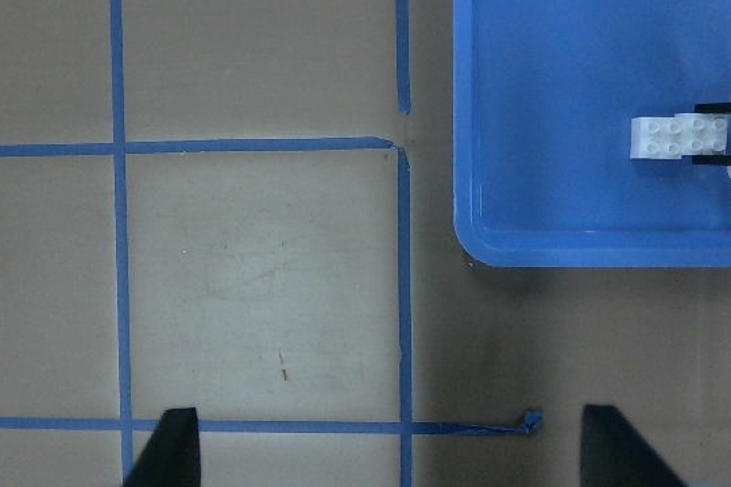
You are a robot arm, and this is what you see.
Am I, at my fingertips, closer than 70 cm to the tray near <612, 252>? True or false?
true
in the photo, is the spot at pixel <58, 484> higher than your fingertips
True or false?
false
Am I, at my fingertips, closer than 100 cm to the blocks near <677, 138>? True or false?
true
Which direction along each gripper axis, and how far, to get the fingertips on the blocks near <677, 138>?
right by 24.2 cm, up by 5.9 cm, forward by 33.3 cm
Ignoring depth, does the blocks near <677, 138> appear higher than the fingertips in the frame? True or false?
true
